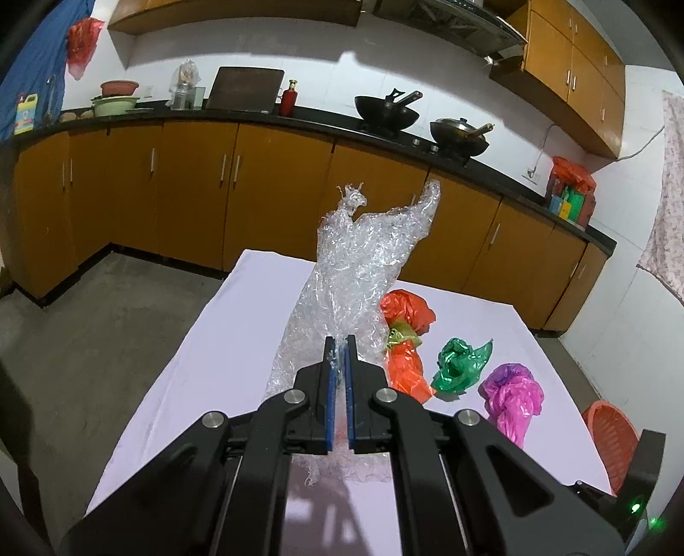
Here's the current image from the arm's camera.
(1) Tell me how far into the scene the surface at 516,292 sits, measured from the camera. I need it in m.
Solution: about 1.238 metres
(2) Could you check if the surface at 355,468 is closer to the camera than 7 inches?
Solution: yes
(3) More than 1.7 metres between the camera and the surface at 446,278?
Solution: no
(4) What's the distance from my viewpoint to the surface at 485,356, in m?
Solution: about 0.281 metres
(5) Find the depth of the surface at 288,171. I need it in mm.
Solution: about 952 millimetres
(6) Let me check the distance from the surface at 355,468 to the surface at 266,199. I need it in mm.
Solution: about 1035 millimetres
